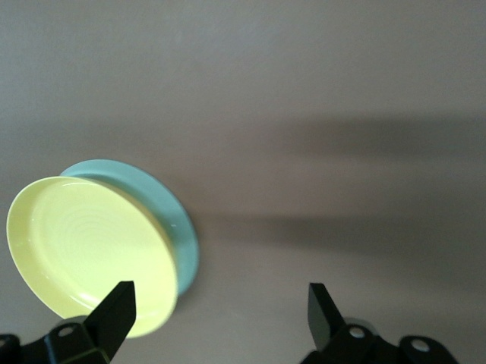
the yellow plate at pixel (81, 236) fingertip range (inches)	9.0
